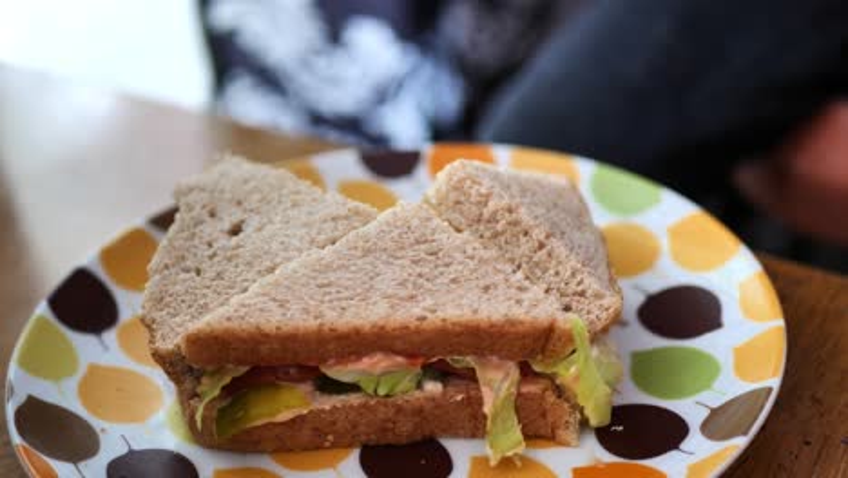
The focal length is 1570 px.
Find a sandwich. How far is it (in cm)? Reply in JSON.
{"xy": [390, 317], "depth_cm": 44.5}
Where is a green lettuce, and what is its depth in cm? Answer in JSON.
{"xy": [587, 373], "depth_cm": 44.7}
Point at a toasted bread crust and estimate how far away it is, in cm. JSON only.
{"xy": [399, 419], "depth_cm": 45.7}
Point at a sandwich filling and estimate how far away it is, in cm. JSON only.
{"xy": [412, 375], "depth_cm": 45.6}
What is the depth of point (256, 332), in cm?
44.1
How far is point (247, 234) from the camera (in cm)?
49.4
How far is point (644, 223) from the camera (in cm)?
53.9
